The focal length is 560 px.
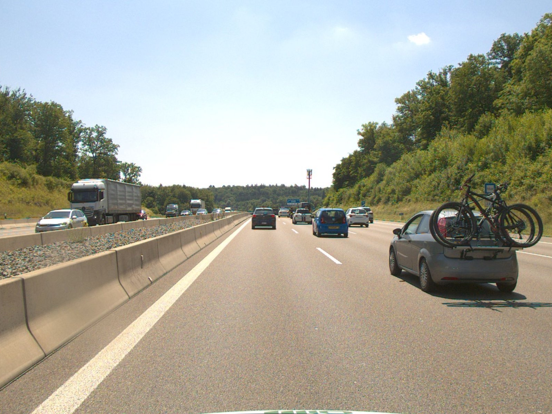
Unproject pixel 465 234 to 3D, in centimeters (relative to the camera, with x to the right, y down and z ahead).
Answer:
(281, 38, 825)

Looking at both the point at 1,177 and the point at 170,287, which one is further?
the point at 1,177

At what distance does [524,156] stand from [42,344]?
52.8 meters

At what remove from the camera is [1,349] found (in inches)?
191

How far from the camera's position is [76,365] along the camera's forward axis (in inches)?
209

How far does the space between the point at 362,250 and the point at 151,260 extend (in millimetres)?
9754

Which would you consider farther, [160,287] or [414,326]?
[160,287]

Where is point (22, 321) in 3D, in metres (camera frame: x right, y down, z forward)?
(-2.44, 1.05, 5.37)

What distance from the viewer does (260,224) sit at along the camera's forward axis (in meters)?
36.9

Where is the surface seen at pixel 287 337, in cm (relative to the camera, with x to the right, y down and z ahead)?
(14, 145, 650)

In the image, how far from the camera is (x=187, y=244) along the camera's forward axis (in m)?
17.1

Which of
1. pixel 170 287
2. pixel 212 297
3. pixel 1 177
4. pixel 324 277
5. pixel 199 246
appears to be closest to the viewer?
pixel 212 297

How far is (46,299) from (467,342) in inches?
185

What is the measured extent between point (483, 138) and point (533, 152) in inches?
844

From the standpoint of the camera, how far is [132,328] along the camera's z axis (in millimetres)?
6958

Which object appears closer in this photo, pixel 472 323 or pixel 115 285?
pixel 472 323

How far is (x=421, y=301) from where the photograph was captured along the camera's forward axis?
29.9ft

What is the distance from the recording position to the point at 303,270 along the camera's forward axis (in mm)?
13362

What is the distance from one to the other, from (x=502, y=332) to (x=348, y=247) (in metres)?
13.7

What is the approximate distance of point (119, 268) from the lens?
910 cm

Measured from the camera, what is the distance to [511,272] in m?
8.52

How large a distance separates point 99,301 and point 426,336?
436 centimetres

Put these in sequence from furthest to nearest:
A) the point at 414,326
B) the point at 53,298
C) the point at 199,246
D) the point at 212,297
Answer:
the point at 199,246 → the point at 212,297 → the point at 414,326 → the point at 53,298
